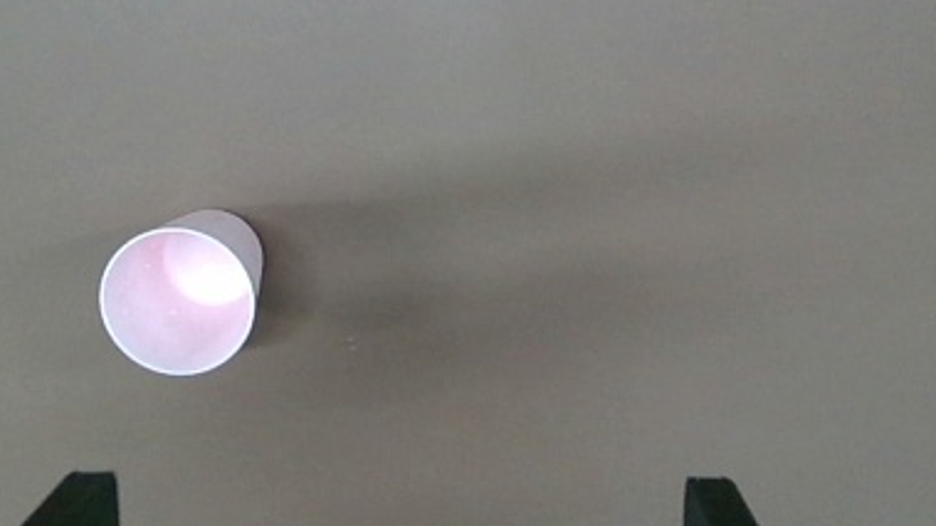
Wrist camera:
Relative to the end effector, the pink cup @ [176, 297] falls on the left.
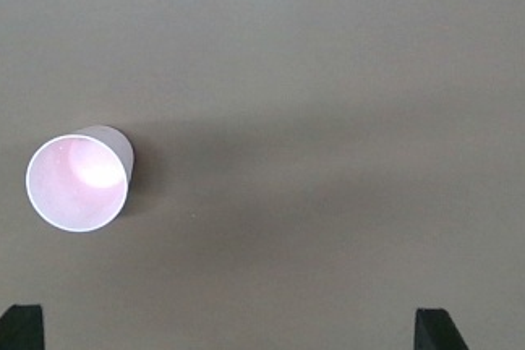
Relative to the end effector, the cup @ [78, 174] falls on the left.
